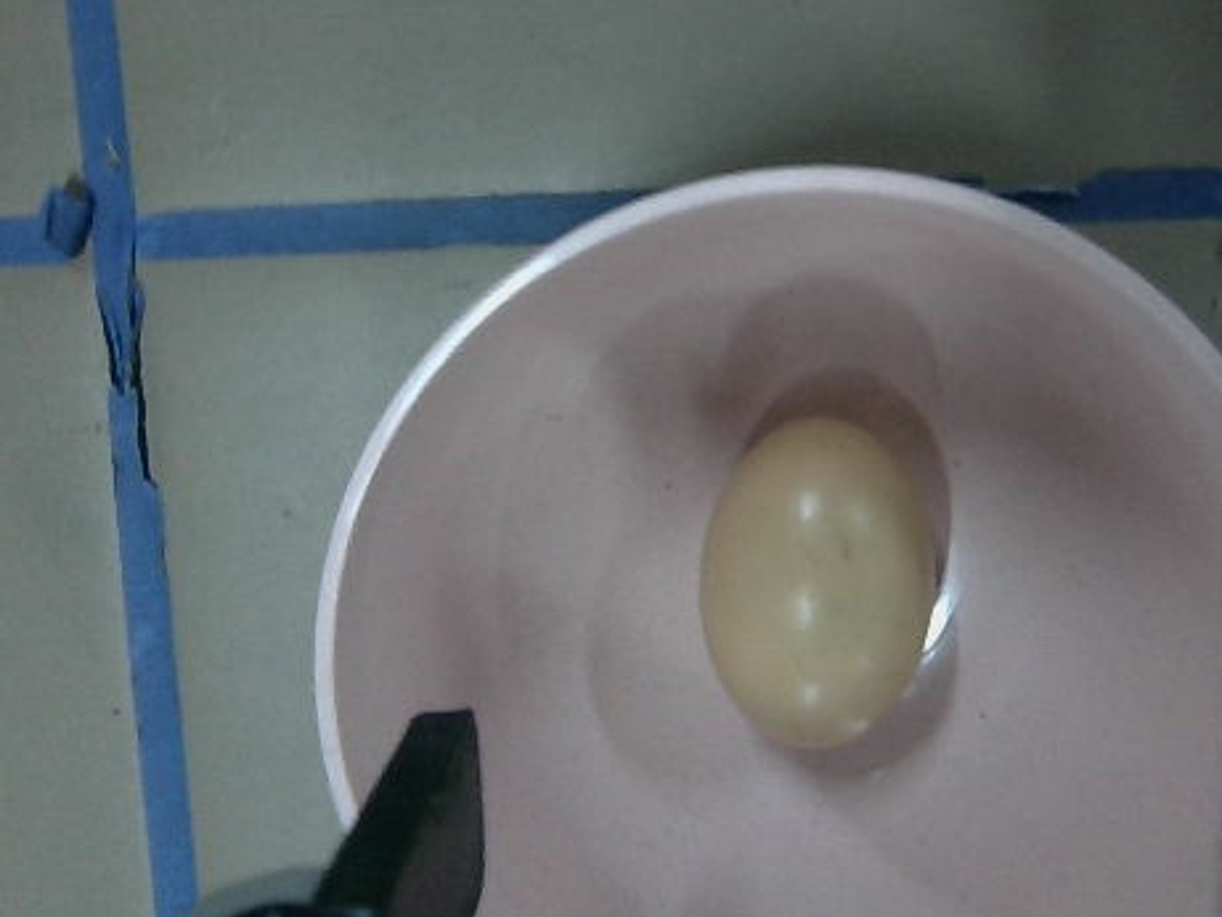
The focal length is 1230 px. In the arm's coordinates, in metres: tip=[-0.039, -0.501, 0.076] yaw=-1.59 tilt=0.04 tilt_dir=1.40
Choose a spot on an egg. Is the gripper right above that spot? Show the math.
Egg: pixel (823, 547)
Going straight down, the gripper lands at: (836, 626)
Offset right in the image ≈ -0.002 m
Offset up in the image ≈ 0.012 m
Image right, in the arm's axes = (cos(yaw), sin(yaw)) = (cos(-1.59), sin(-1.59)) = (-0.019, -1.000)
Image up, in the arm's axes = (-sin(yaw), cos(yaw)) = (1.000, -0.019)
Move = offset right * image right + offset up * image up = -0.002 * (-0.019, -1.000) + 0.012 * (1.000, -0.019) = (0.012, 0.002) m
New position = tip + move = (-0.039, -0.501) + (0.012, 0.002) = (-0.027, -0.499) m
Length of the move = sqrt(0.012^2 + 0.002^2) = 0.012 m
Lined up (within 0.02 m)? 0.012 < 0.02, so yes
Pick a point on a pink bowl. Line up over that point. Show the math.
Pink bowl: pixel (1133, 573)
Going straight down, the gripper lands at: (836, 626)
Offset right in the image ≈ 0.051 m
Offset up in the image ≈ 0.006 m
Image right, in the arm's axes = (cos(yaw), sin(yaw)) = (cos(-1.59), sin(-1.59)) = (-0.019, -1.000)
Image up, in the arm's axes = (-sin(yaw), cos(yaw)) = (1.000, -0.019)
Move = offset right * image right + offset up * image up = 0.051 * (-0.019, -1.000) + 0.006 * (1.000, -0.019) = (0.005, -0.051) m
New position = tip + move = (-0.039, -0.501) + (0.005, -0.051) = (-0.034, -0.552) m
Length of the move = sqrt(0.005^2 + (-0.051)^2) = 0.051 m
Lined up to begin with (within 0.02 m)? 0.051 >= 0.02, so no
